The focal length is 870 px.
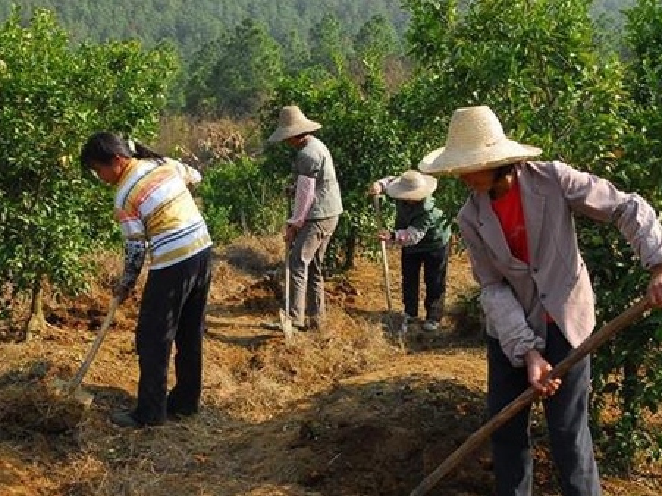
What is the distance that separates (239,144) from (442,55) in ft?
47.2

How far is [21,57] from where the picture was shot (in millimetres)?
6227

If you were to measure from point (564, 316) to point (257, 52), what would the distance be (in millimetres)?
44421

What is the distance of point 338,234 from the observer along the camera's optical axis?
938 cm

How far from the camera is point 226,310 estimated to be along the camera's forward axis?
8.17 m

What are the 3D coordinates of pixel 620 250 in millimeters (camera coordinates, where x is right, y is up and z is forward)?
(1365, -10, 4147)

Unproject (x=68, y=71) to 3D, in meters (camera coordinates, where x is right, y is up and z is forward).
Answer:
(-1.91, 1.29, 6.33)

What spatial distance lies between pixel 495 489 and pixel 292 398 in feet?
7.43

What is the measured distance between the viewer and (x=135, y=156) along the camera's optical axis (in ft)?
16.4

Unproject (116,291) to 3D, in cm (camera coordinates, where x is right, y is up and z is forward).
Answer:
(-124, -25, 502)

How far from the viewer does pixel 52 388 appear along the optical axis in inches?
202

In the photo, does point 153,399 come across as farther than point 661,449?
Yes

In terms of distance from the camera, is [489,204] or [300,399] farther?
[300,399]

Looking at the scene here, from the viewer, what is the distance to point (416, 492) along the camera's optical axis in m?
3.72

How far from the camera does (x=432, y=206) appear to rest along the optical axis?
7.41 meters

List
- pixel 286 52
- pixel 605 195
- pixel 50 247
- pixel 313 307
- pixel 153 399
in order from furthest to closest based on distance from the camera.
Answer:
pixel 286 52 > pixel 313 307 > pixel 50 247 > pixel 153 399 > pixel 605 195

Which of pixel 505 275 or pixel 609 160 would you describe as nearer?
pixel 505 275

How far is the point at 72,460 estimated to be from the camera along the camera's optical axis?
15.5 ft

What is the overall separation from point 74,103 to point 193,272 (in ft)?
6.75

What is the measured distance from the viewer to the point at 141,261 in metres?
4.91

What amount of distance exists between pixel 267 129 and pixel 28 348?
451 centimetres

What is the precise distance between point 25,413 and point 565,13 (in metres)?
3.72

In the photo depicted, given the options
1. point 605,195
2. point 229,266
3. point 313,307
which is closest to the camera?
point 605,195
